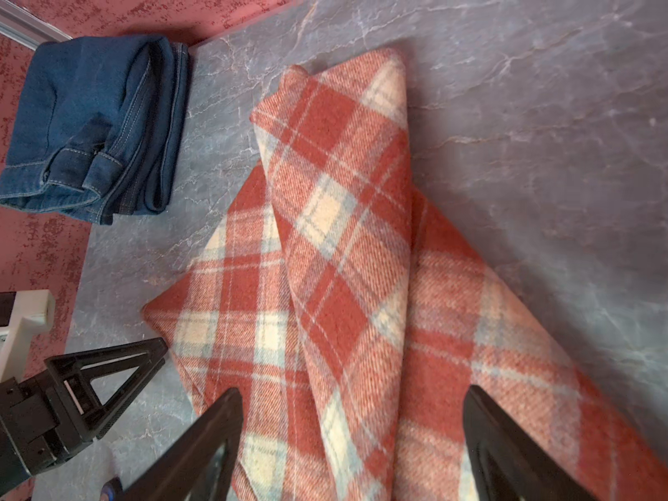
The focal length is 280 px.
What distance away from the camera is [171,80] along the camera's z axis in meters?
0.365

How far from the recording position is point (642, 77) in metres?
0.138

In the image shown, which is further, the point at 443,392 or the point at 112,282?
the point at 112,282

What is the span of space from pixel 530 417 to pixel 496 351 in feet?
0.099

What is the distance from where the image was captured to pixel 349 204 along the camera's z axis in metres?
0.185

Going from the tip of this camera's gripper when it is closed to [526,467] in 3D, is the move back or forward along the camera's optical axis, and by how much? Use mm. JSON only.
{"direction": "back", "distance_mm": 36}

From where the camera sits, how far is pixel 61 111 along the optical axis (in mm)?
350

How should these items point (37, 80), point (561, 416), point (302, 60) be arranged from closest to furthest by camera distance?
1. point (561, 416)
2. point (302, 60)
3. point (37, 80)

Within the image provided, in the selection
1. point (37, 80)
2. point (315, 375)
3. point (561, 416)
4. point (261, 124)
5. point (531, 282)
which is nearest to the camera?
point (561, 416)

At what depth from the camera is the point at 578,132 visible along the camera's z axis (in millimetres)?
150

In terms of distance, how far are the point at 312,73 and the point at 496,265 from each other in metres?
0.229

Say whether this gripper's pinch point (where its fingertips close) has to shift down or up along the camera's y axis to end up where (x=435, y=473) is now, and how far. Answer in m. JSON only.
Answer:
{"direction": "down", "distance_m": 0.068}

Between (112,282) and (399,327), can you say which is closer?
(399,327)

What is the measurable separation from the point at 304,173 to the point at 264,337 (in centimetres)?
13.3

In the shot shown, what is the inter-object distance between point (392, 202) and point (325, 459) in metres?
0.169

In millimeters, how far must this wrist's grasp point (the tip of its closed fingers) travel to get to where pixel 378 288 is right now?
80

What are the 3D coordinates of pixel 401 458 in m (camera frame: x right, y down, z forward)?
(0.040, 0.114, 0.167)

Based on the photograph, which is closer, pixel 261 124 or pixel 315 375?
pixel 315 375

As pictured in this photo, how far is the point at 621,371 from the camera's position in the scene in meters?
0.131

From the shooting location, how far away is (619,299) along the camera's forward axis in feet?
0.440

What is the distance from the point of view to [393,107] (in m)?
0.179

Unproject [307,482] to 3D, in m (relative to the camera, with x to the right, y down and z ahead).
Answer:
(-0.018, 0.152, 0.203)

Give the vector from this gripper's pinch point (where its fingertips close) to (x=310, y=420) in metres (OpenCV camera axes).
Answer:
(-0.021, 0.068, 0.115)

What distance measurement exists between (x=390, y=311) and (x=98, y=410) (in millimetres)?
244

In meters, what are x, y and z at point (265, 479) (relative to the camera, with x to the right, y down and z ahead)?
(-0.052, 0.165, 0.224)

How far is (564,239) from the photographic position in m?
0.149
